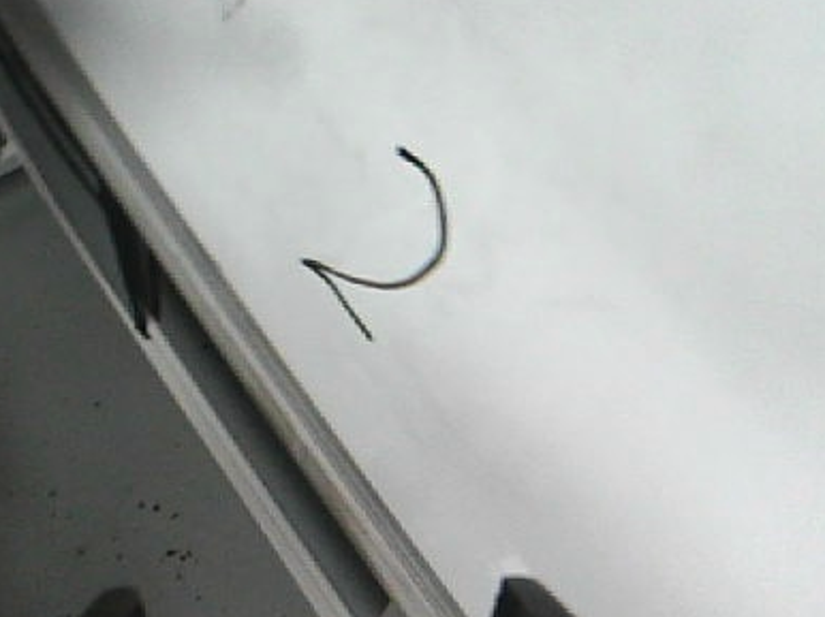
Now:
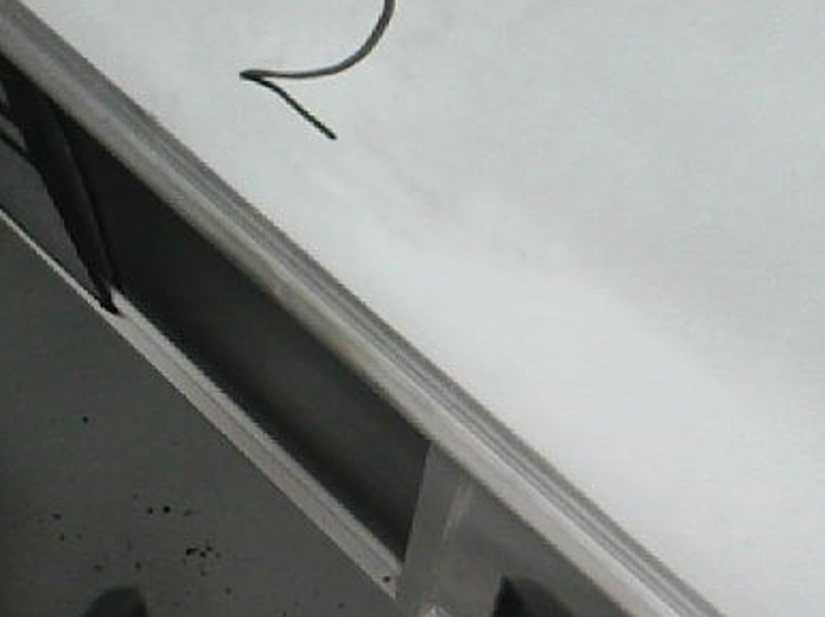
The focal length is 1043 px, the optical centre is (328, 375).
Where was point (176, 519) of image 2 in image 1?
[164, 519]
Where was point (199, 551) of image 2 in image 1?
[179, 555]
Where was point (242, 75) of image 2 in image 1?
[303, 262]
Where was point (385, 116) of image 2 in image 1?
[419, 338]
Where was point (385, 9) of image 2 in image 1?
[437, 254]
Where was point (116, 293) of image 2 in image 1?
[152, 322]
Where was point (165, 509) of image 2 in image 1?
[154, 507]
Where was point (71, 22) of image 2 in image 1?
[163, 162]
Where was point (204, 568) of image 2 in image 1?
[181, 572]
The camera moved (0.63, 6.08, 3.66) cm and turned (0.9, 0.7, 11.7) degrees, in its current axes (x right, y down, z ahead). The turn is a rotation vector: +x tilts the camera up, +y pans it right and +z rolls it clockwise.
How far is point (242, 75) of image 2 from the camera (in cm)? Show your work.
Match in image 1: (303, 262)
Lens distortion: small
Corrected for the turn = (303, 262) rotated by (-0.9, -0.7, -11.7) degrees = (270, 287)
Shift in y = 287 - 75 = 212 px
Pixels from centre = 287 - 375 = -88 px
Depth = (focal length * move down - pixels from centre * move ahead) / shift = (1043 * 6.08 - (-88) * 3.66) / 212 = (6341.44 - (-322.08)) / 212 = 6663.52 / 212 = 31.4 cm
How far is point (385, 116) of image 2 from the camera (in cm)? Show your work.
Match in image 1: (419, 338)
Lens distortion: small
Corrected for the turn = (419, 338) rotated by (-0.9, -0.7, -11.7) degrees = (399, 338)
Shift in y = 338 - 116 = 222 px
Pixels from centre = 338 - 375 = -37 px
Depth = (focal length * move down - pixels from centre * move ahead) / shift = (1043 * 6.08 - (-37) * 3.66) / 222 = (6341.44 - (-135.42)) / 222 = 6476.86 / 222 = 29.2 cm
